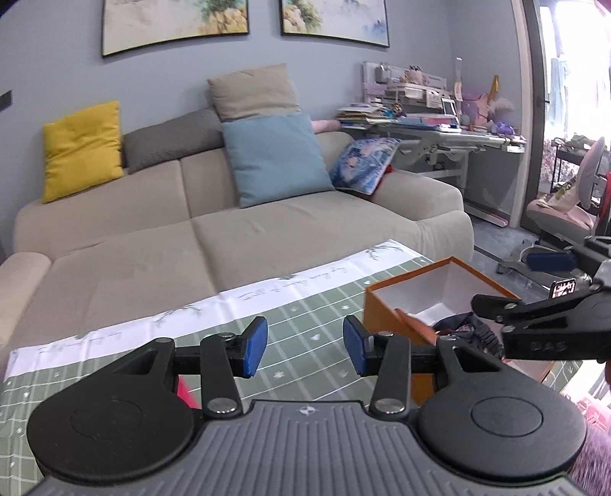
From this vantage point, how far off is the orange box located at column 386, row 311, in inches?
15.5 inches

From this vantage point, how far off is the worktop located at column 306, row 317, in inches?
22.0 inches

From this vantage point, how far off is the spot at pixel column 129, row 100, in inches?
42.2 inches

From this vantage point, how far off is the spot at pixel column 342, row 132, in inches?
60.3 inches

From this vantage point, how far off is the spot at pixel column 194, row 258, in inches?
32.5 inches

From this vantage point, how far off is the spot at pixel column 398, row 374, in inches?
2.8 inches

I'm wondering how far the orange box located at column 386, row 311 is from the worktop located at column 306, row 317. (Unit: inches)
8.1 inches

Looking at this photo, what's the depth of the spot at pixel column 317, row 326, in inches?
20.9 inches

